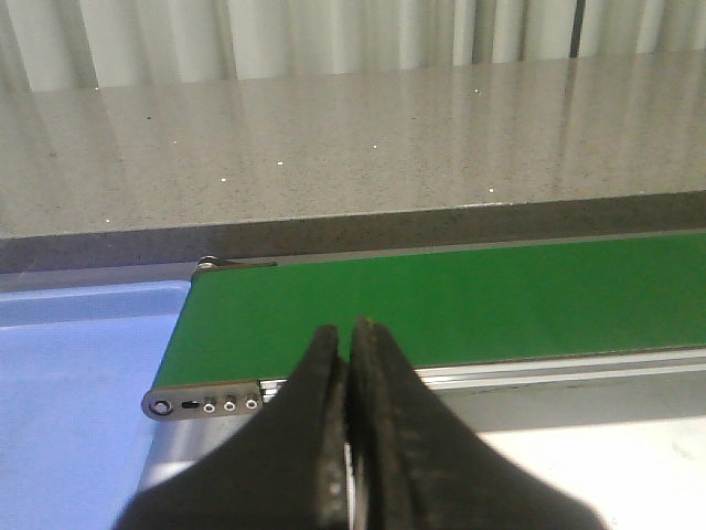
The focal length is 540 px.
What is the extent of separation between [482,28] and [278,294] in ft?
2.77

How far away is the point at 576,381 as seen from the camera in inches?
15.13

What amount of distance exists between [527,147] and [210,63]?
690mm

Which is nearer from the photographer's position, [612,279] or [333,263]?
[612,279]

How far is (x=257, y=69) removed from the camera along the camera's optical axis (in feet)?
3.54

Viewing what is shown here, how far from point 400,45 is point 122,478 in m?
0.93

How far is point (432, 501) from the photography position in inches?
2.37

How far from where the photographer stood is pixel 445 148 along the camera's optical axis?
679 mm

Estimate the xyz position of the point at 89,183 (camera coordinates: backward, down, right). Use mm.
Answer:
(-638, -66, -309)

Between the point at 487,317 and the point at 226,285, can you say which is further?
the point at 226,285

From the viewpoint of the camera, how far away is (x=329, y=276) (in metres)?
0.48

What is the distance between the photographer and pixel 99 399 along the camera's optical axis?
0.46 metres

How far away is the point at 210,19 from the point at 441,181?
68.2 centimetres

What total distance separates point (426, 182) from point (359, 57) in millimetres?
584

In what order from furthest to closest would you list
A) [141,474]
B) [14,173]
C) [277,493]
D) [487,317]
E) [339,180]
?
[14,173], [339,180], [487,317], [141,474], [277,493]

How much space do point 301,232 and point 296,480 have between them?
0.48 metres

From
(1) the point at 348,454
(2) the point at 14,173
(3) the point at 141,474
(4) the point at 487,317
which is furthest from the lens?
(2) the point at 14,173

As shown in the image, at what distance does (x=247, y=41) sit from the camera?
1038 millimetres

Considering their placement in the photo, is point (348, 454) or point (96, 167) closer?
point (348, 454)

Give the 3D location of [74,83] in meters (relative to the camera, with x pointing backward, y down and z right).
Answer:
(-1.097, -0.316, -0.562)

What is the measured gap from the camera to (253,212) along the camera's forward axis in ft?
1.80

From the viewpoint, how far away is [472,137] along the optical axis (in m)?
0.71

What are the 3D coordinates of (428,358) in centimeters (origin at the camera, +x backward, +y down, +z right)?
(-38.1, 8.3, 5.2)
